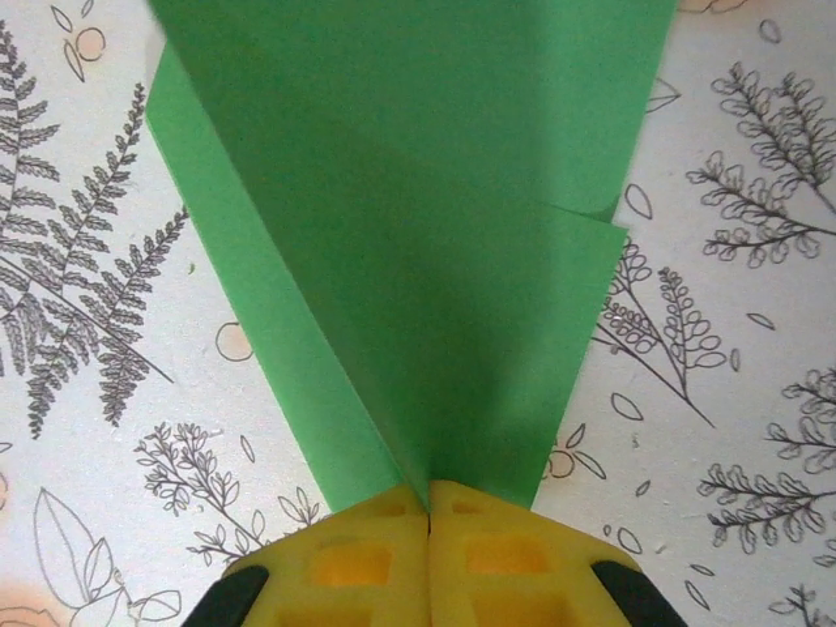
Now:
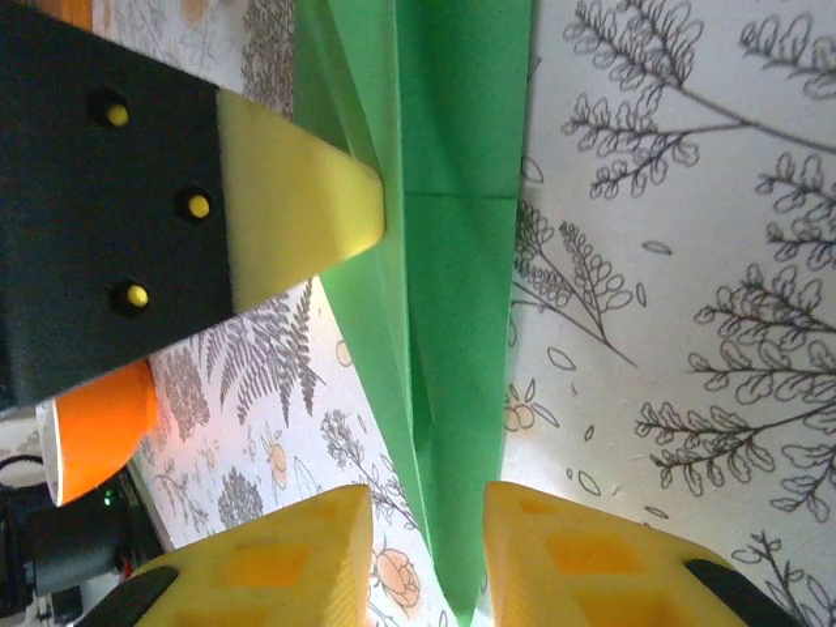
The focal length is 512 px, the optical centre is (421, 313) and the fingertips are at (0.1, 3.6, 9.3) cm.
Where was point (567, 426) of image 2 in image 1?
[616, 479]
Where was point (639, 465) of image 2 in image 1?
[694, 524]
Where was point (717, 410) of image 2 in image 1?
[785, 477]
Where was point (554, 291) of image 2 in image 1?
[636, 335]
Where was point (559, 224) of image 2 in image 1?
[660, 267]
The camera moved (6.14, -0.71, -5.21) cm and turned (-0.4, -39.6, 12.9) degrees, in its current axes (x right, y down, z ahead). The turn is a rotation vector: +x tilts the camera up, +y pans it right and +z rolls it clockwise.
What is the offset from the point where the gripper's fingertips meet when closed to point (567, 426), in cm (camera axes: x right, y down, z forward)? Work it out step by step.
Same point in image 1: (616, 479)
Lens distortion: small
With the camera's turn undone = (616, 479) rotated by (0.4, 39.6, -12.9) degrees = (1411, 472)
Shift in x = 1411 - 567 = 844 px
Pixels from centre = 1411 - 421 = 990 px
Depth = (focal length · move right - pixels from centre · move ahead) / shift = (512 · 6.14 - 990 · (-5.21)) / 844 = (3143.68 - (-5157.9)) / 844 = 8301.58 / 844 = 9.8 cm
Right of the camera = (x - centre x) · depth / focal length = (567 - 421) · 9.8 / 512 = 2.8 cm
Down from the camera = (y - centre y) · depth / focal length = (426 - 313) · 9.8 / 512 = 2.2 cm
From the fingertips = (right, down, depth) - fingertips = (2.8, 2.2, 9.8) - (0.1, 3.6, 9.3) = (2.7, -1.4, 0.5) cm
Would closing now pinch that exact spot? maybe
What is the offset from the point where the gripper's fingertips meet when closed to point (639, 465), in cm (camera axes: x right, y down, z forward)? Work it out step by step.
Same point in image 1: (694, 524)
Lens distortion: small
With the camera's turn undone = (694, 524) rotated by (0.4, 39.6, -12.9) degrees = (1827, 581)
Shift in x = 1827 - 639 = 1188 px
Pixels from centre = 1827 - 421 = 1406 px
Depth = (focal length · move right - pixels from centre · move ahead) / shift = (512 · 6.14 - 1406 · (-5.21)) / 1188 = (3143.68 - (-7325.26)) / 1188 = 10468.94 / 1188 = 8.8 cm
Right of the camera = (x - centre x) · depth / focal length = (639 - 421) · 8.8 / 512 = 3.7 cm
Down from the camera = (y - centre y) · depth / focal length = (465 - 313) · 8.8 / 512 = 2.6 cm
From the fingertips = (right, down, depth) - fingertips = (3.7, 2.6, 8.8) - (0.1, 3.6, 9.3) = (3.6, -1.0, -0.5) cm
Would closing now pinch that exact spot? maybe
